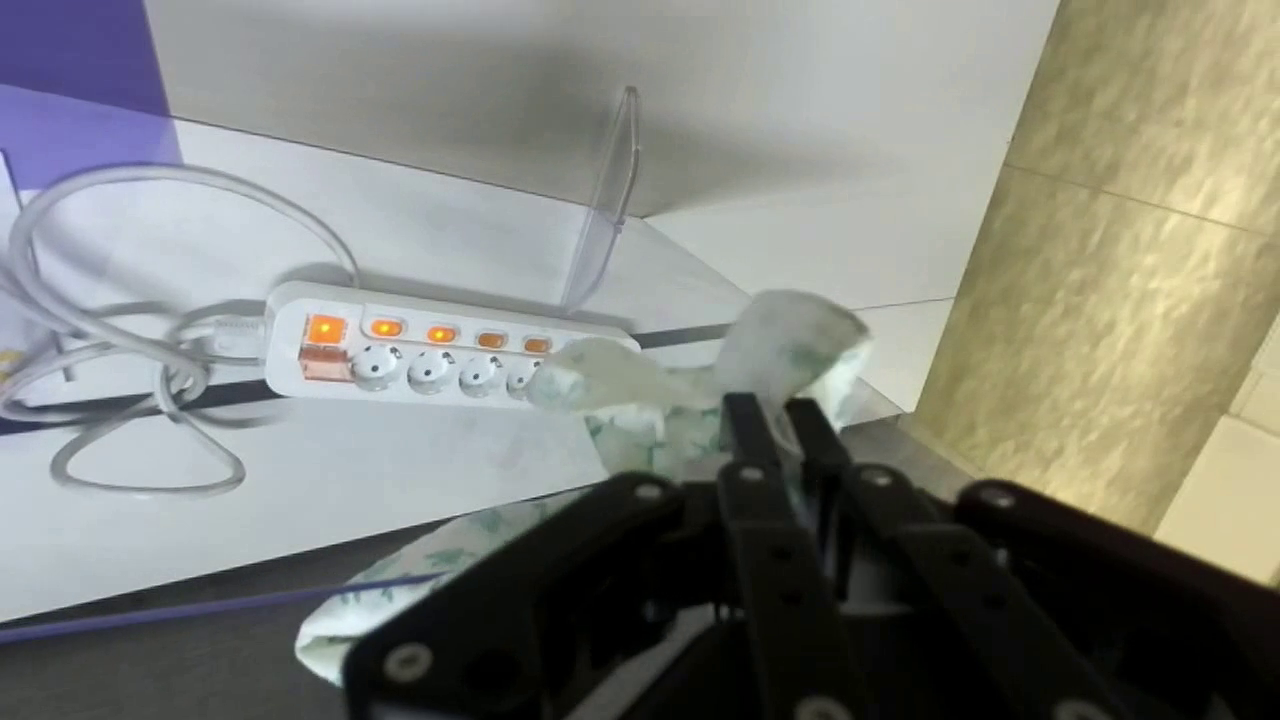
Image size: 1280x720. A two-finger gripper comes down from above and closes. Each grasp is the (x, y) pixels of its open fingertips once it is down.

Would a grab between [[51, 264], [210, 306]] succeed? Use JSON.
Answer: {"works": false, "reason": "misses"}

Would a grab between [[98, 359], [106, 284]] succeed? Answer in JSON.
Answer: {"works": true}

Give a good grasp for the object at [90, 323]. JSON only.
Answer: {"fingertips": [[91, 376], [122, 274]]}

